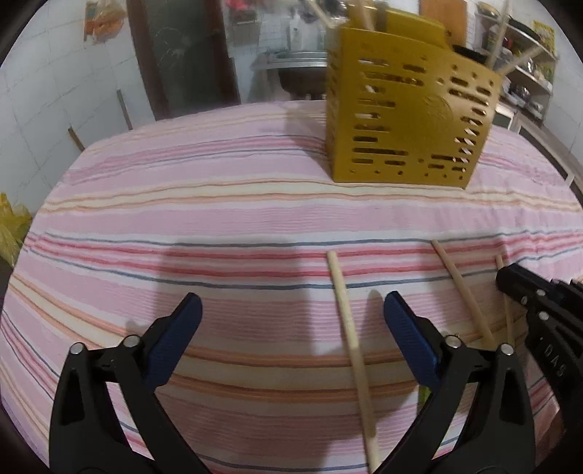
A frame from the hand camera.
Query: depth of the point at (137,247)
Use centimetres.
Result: 15.2 cm.
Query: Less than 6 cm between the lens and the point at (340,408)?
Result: No.
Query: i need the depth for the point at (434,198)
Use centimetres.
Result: 17.2 cm.
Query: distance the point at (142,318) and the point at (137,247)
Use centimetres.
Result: 6.3 cm.
